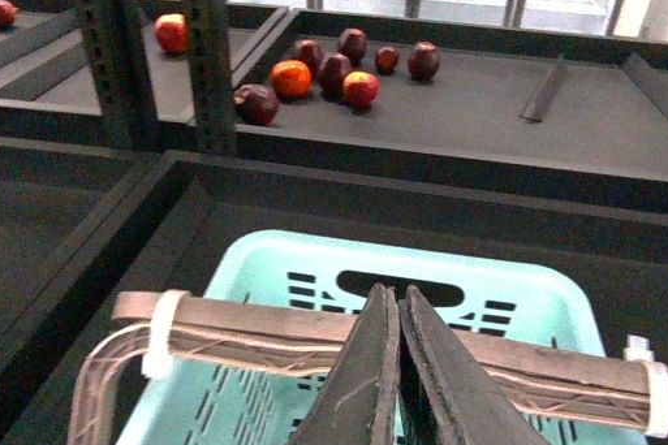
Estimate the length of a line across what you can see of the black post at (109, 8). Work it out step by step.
True size ~ 7.4 cm
Edges: (79, 15), (134, 4)
Size in pixels = sqrt((134 - 79)**2 + (15 - 4)**2) = 56 px
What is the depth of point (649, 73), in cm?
126.1
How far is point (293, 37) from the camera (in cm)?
139.3
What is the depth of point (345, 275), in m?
0.438
